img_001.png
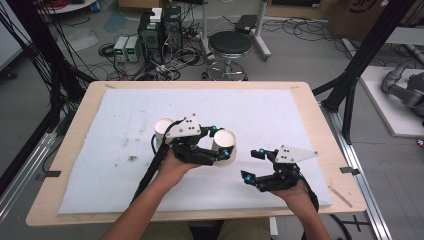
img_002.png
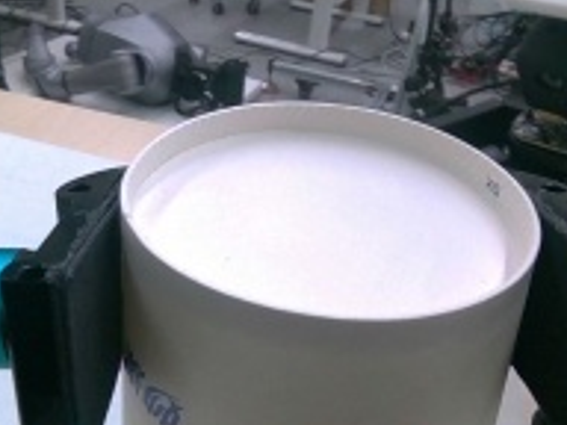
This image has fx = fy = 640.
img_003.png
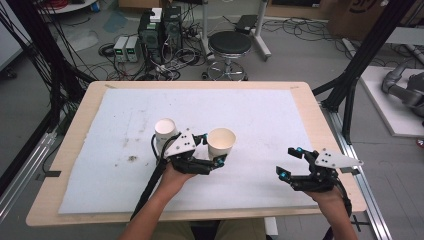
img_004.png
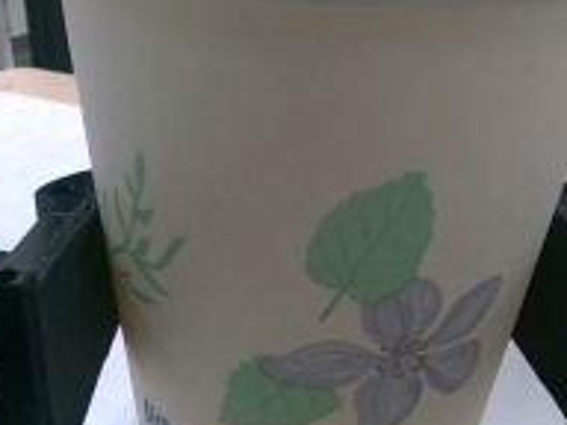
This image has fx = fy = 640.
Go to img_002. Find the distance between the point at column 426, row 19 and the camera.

The point at column 426, row 19 has a depth from the camera of 1743 millimetres.

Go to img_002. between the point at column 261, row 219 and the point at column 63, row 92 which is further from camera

Checking the point at column 261, row 219 against the point at column 63, row 92, the farther from the camera turns out to be the point at column 63, row 92.

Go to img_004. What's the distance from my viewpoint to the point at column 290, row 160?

Measured from the camera, the point at column 290, row 160 is 63 millimetres away.

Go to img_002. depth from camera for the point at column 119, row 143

Relative to the camera, the point at column 119, row 143 sits at a depth of 550 millimetres.

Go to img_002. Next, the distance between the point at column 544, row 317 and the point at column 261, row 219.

The 3D distance between the point at column 544, row 317 and the point at column 261, row 219 comes to 40 millimetres.

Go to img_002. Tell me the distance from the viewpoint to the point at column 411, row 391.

The z-distance from the camera to the point at column 411, row 391 is 71 millimetres.

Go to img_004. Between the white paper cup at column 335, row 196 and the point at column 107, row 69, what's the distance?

The real-world distance between the white paper cup at column 335, row 196 and the point at column 107, row 69 is approximately 28 millimetres.

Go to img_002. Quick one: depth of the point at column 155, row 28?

The depth of the point at column 155, row 28 is 1973 millimetres.

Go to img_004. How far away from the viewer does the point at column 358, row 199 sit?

Measured from the camera, the point at column 358, row 199 is 65 millimetres away.

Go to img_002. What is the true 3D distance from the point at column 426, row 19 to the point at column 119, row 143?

The straight-line distance between the point at column 426, row 19 and the point at column 119, row 143 is 1383 millimetres.

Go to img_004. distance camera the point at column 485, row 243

Along the camera's viewing axis, the point at column 485, row 243 is 73 millimetres out.

